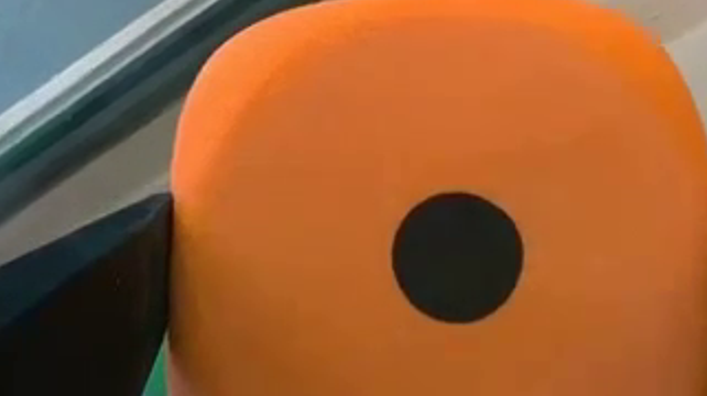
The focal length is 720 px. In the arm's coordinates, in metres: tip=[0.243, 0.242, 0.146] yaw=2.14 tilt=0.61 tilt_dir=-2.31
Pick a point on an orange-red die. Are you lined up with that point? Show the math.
Orange-red die: pixel (441, 135)
Where the gripper would land if it went straight down: (446, 218)
Error right in the picture: about 0.001 m
Error up in the picture: about 0.010 m
Picture right, in the arm's axes = (cos(yaw), sin(yaw)) = (cos(2.14), sin(2.14)) = (-0.539, 0.842)
Picture up, in the arm's axes = (-sin(yaw), cos(yaw)) = (-0.842, -0.539)
Move = error right * picture right + error up * picture up = 0.001 * (-0.539, 0.842) + 0.010 * (-0.842, -0.539) = (-0.009, -0.005) m
New position = tip + move = (0.243, 0.242) + (-0.009, -0.005) = (0.234, 0.237) m
Length of the move = sqrt((-0.009)^2 + (-0.005)^2) = 0.010 m
Lined up (within 0.02 m)? 0.010 < 0.02, so yes
